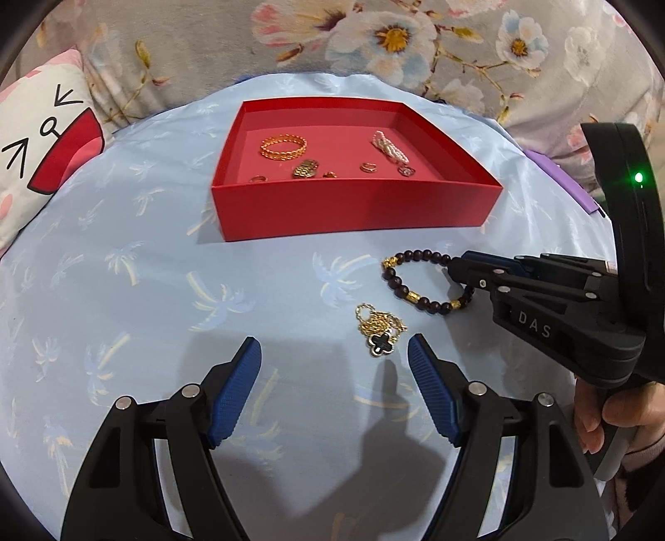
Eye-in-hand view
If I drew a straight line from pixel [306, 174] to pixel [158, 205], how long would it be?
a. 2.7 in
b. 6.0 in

b

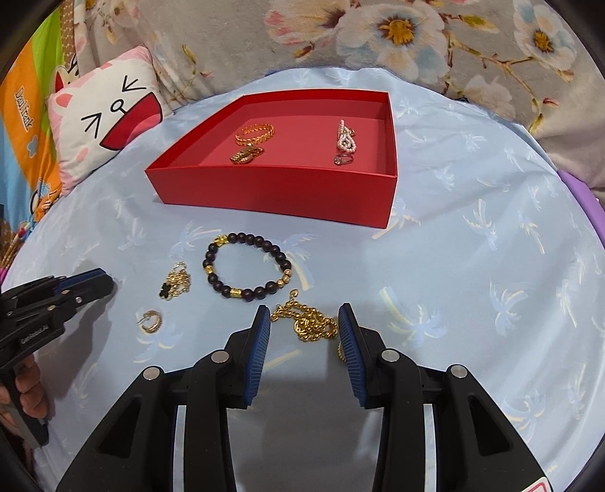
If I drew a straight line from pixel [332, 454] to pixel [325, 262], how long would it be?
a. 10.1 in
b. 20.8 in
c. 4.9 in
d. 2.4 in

c

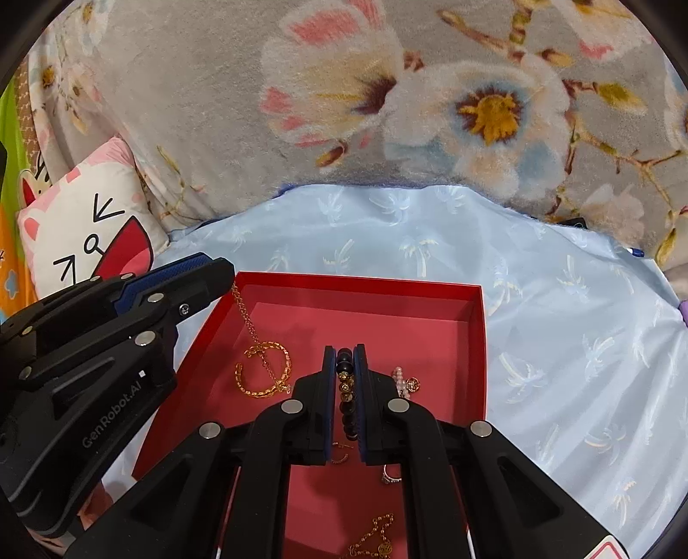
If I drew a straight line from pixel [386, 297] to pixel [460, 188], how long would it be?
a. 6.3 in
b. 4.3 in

a

